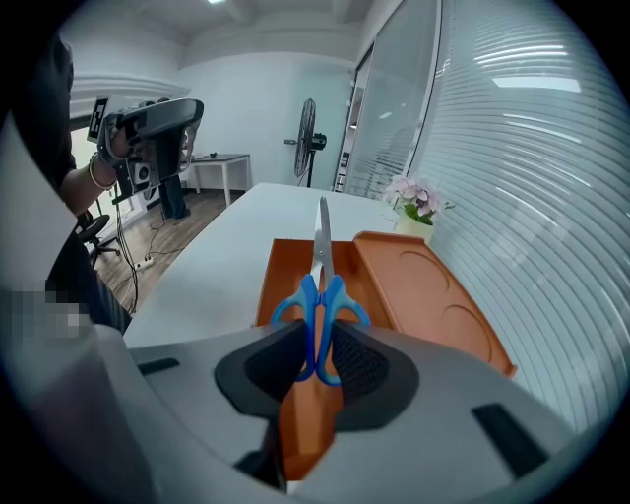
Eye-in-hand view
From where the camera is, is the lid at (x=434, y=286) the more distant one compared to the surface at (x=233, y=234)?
no

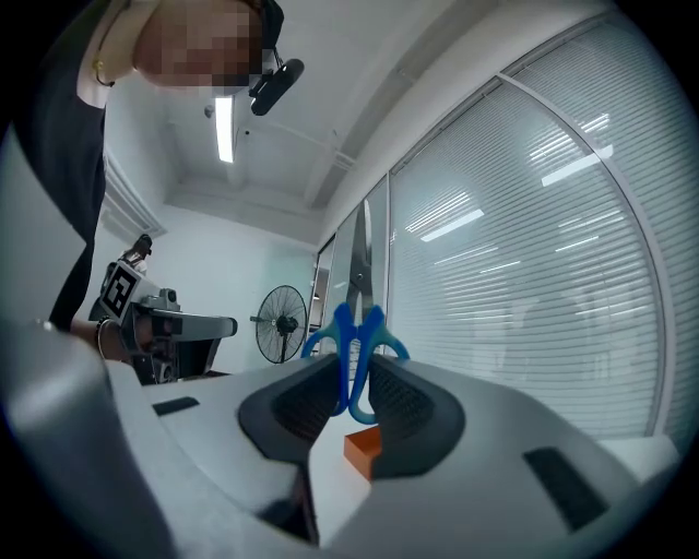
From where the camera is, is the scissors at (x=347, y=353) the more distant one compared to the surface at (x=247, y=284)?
no

